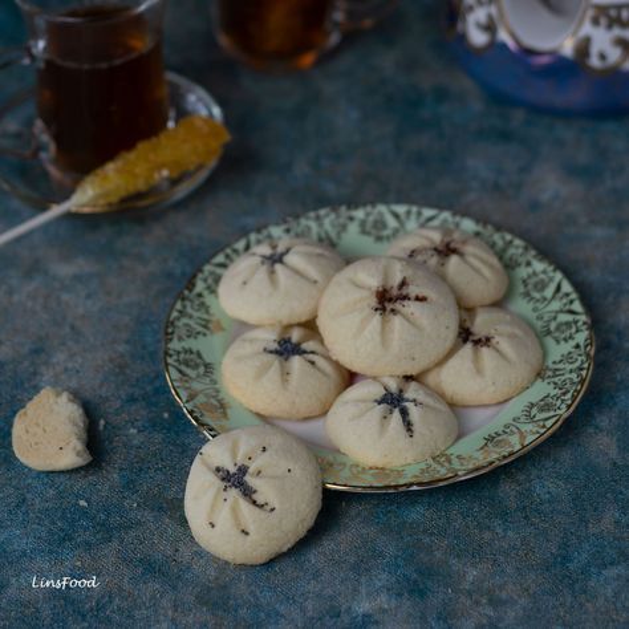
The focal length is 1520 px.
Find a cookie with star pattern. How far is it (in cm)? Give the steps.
Location: (252, 494)
Edge pixels: (202, 546), (301, 443)
Span in the image = sqrt((301 - 202)^2 + (546 - 443)^2) = 143 px
Real span ≈ 4.7 cm
Distance from the camera = focal length * real span / span in the image = 1520 * 4.7 / 143 = 50.0 cm
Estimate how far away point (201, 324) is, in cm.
57.2
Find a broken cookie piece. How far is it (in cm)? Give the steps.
Location: (52, 433)
Edge pixels: (47, 386), (55, 470)
Span in the image = sqrt((55 - 47)^2 + (470 - 386)^2) = 84 px
Real span ≈ 3.0 cm
Distance from the camera = focal length * real span / span in the image = 1520 * 3.0 / 84 = 54.3 cm
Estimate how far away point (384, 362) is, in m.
0.529
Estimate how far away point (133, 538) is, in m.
0.517
